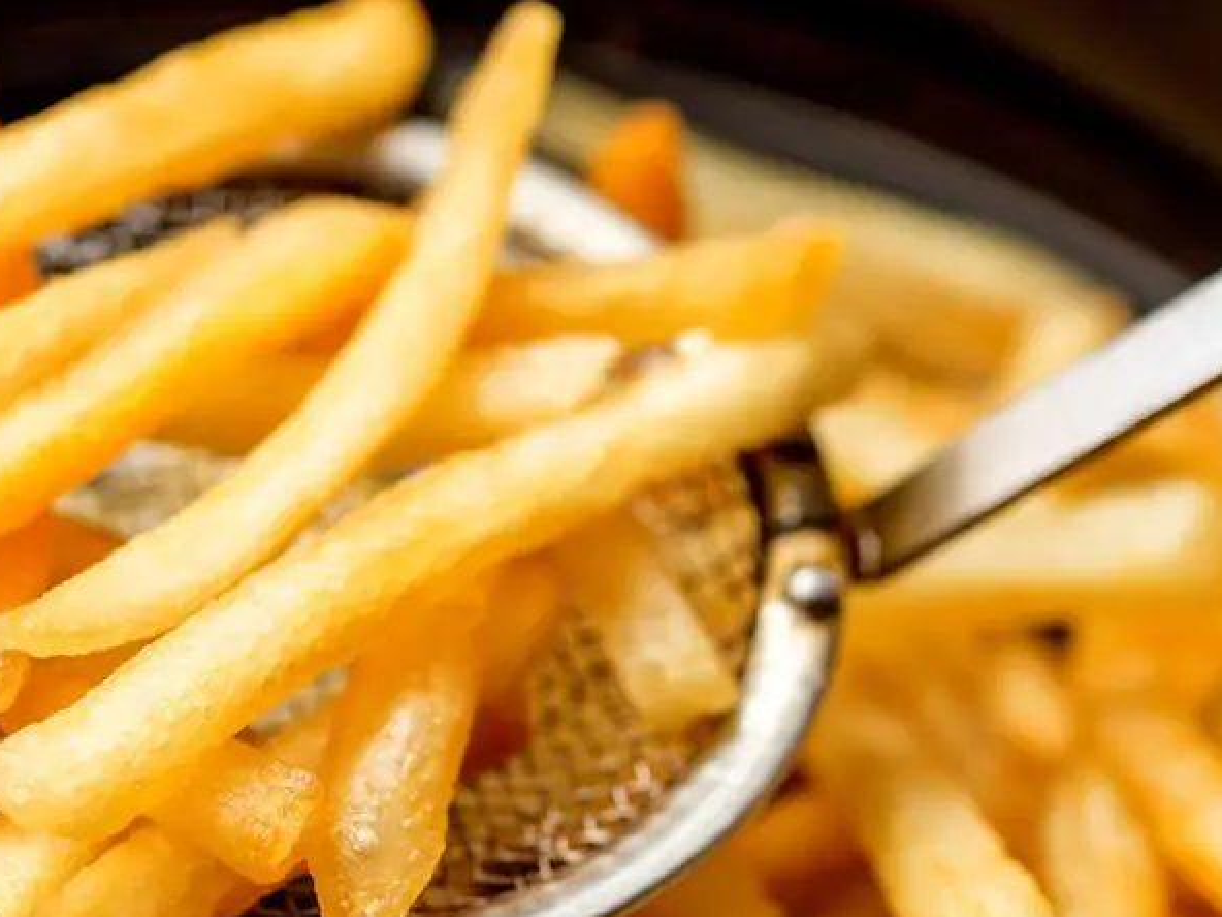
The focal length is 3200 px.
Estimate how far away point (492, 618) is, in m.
0.28
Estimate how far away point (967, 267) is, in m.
0.39
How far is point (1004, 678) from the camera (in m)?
0.34
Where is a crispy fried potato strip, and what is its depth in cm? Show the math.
Pixel: (345, 387)
Edges: (85, 653), (556, 15)
Span in the image = sqrt((556 - 85)^2 + (653 - 15)^2) = 793 px
Physical span ≈ 6.8 cm
Distance = focal length * physical span / span in the image = 3200 * 6.8 / 793 = 27.4 cm
